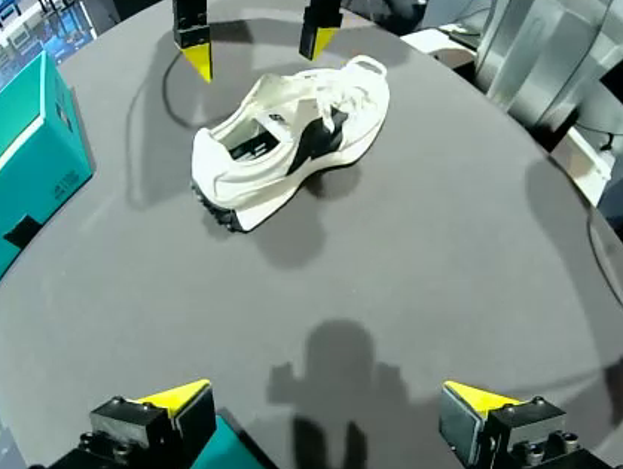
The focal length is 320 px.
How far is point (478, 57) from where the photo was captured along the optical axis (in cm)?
73.7

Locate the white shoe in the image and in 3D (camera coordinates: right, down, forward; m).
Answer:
(295, 142), at (-0.017, -0.093, 0.307)

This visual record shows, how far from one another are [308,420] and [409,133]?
38.9 centimetres

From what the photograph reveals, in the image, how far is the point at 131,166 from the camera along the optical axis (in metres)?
0.409

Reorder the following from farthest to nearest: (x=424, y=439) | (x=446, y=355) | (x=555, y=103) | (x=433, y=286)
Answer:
(x=555, y=103) > (x=433, y=286) > (x=446, y=355) > (x=424, y=439)

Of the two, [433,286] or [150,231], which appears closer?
[433,286]

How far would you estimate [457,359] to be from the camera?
29.2 cm

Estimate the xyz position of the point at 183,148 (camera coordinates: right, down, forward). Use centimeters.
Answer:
(-18.4, -12.7, 41.6)

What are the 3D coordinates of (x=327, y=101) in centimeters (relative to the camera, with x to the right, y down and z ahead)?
(1.5, -14.7, 32.6)

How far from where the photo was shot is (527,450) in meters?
0.051

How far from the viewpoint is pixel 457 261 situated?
1.114ft

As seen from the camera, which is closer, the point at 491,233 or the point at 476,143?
the point at 491,233

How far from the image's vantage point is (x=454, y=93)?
1.523 ft

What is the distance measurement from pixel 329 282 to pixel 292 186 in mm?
118

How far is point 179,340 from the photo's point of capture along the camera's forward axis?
308 millimetres

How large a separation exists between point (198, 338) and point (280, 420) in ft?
0.398

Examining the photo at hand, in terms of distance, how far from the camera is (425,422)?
0.266 meters

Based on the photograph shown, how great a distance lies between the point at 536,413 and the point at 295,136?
0.297m
